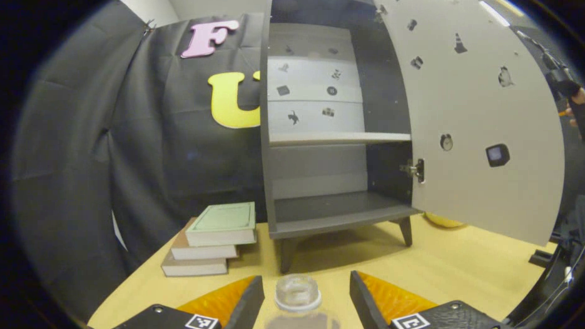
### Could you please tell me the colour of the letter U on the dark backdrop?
The letter U is yellow.

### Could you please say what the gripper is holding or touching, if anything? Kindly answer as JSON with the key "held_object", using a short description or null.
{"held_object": "clear, bottle-like object with a round top"}

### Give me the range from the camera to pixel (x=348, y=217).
Around 44.9 centimeters.

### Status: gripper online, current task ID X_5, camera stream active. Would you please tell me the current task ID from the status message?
The current task ID is X_5.

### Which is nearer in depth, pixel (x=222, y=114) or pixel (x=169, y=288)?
Pixel (x=169, y=288).

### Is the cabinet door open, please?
Yes, it is open.

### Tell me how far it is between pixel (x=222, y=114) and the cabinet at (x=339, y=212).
Around 64.2 centimeters.

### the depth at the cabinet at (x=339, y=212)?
Around 48.9 centimeters.

